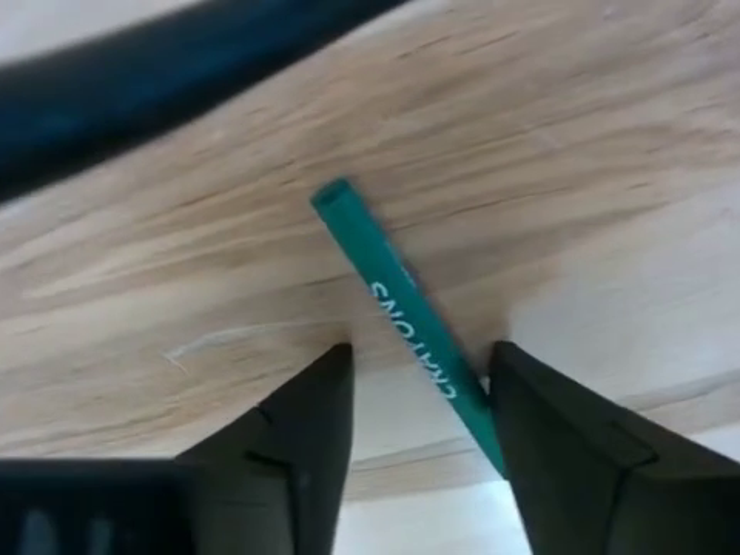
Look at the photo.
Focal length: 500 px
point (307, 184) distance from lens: 0.085 metres
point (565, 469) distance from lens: 0.071 metres
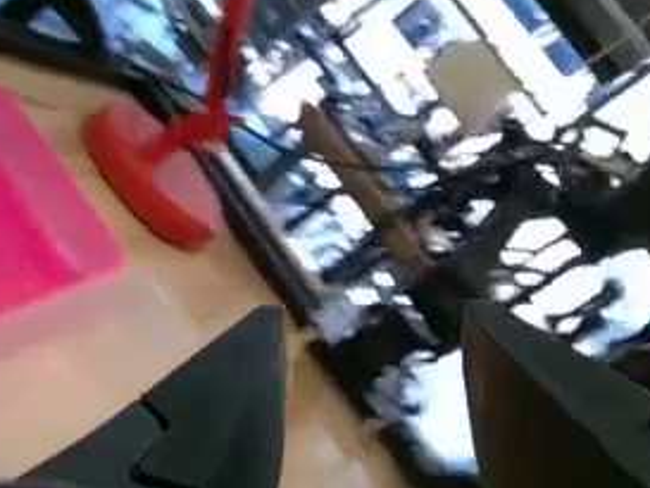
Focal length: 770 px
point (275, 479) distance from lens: 0.096 metres
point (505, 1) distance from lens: 3.919 metres
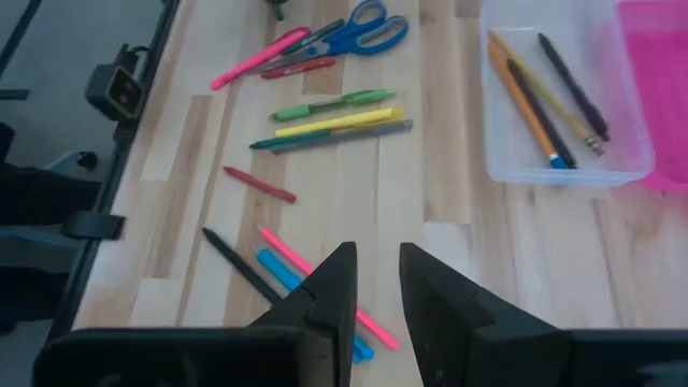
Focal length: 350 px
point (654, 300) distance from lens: 0.287 metres
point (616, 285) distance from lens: 0.294 metres
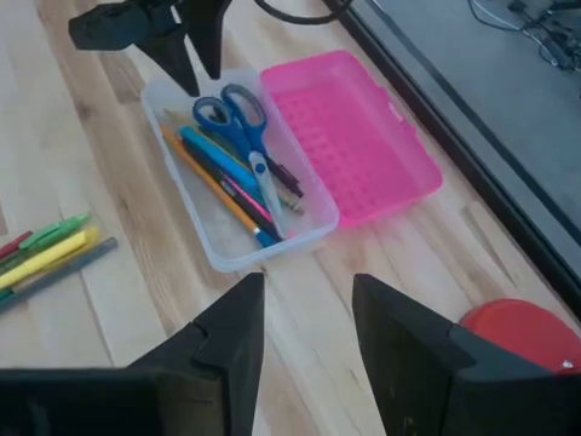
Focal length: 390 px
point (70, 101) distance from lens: 0.401 metres
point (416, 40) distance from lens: 2.289 metres
